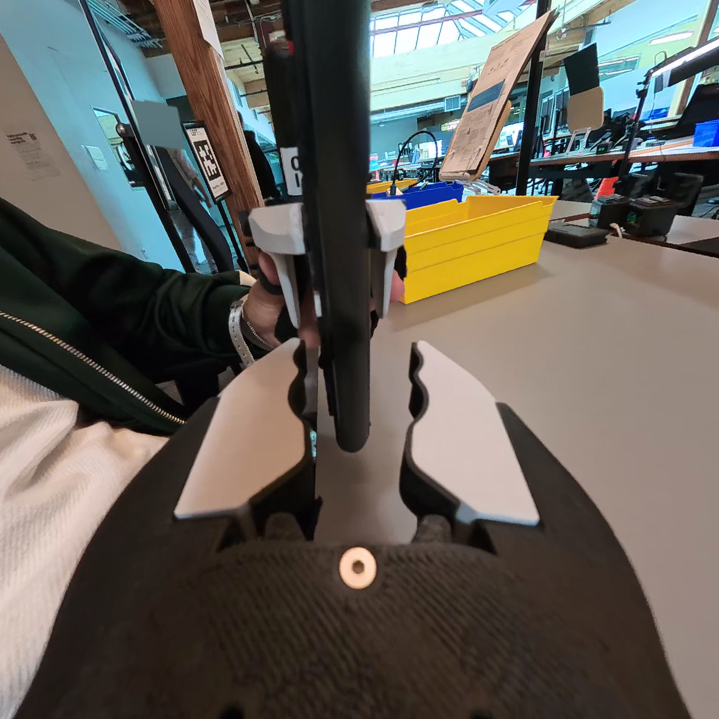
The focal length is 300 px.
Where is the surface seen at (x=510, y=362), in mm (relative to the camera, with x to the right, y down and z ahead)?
(156, 3, 311)

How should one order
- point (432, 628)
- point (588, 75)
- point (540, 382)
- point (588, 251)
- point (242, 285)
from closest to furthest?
point (432, 628) → point (540, 382) → point (242, 285) → point (588, 251) → point (588, 75)

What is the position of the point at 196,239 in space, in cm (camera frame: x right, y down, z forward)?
(-102.1, -75.5, 189.3)

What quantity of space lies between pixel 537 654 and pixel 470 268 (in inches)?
19.67

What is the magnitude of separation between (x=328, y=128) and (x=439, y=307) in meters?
0.390

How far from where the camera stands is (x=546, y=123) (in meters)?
3.262

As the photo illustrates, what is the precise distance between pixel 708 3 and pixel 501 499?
7703mm

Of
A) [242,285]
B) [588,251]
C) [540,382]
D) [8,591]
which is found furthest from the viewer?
[588,251]

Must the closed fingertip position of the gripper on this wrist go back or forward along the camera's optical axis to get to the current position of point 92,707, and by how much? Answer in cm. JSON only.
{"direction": "back", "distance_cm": 10.9}

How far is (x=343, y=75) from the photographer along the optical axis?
0.074 m

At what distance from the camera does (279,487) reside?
2.66 inches

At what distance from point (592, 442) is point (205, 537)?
0.838ft

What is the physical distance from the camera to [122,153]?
3721mm

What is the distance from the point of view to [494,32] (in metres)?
4.998

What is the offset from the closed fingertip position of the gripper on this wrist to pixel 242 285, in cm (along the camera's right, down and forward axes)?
(-13.1, -7.7, 19.4)

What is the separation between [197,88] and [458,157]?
1250 millimetres

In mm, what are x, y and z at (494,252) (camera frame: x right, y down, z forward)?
(216, -171, 482)

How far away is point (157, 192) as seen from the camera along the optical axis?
68.1 centimetres

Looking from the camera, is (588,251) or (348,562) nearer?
(348,562)

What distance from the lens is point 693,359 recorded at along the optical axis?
0.891 feet

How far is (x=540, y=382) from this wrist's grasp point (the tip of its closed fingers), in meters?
0.216

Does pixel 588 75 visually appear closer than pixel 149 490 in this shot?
No

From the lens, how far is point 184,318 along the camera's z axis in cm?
32.8

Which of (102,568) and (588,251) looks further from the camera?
(588,251)

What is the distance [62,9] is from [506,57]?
4.831 m

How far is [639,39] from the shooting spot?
4736 millimetres

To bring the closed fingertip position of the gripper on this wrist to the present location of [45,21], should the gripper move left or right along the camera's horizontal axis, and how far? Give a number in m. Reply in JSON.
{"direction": "left", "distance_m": 2.991}
